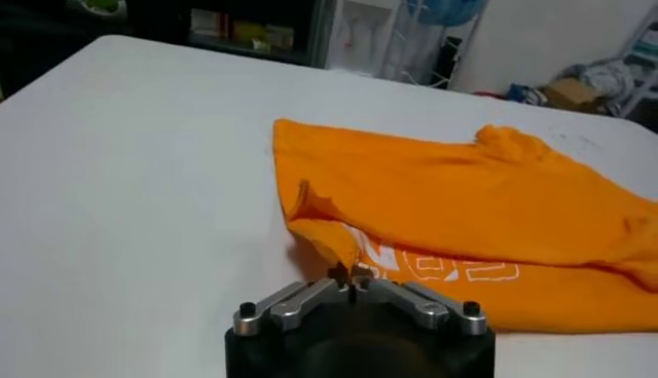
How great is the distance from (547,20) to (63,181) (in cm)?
261.1

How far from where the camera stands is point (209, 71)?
21.48 inches

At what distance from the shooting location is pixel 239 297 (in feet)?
0.803

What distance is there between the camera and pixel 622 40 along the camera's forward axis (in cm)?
224.4

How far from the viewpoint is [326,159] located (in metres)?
0.406

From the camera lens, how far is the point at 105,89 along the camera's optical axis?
0.434 m

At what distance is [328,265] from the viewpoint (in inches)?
11.24

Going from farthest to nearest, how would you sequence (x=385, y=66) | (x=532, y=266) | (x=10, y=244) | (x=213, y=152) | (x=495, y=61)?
(x=495, y=61) > (x=385, y=66) > (x=213, y=152) > (x=532, y=266) > (x=10, y=244)

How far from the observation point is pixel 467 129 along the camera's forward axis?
0.576m

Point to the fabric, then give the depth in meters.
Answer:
(432, 231), 0.335 meters

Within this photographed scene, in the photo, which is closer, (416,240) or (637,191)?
(416,240)

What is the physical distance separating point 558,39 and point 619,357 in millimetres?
2533

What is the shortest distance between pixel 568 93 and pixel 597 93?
161 mm

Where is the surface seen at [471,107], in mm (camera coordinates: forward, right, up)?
(672, 278, 169)

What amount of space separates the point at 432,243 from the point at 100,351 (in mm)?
266

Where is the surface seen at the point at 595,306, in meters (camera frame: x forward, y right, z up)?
(0.296, 0.234, -0.101)

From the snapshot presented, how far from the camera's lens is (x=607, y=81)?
217.5cm

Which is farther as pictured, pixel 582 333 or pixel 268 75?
pixel 268 75
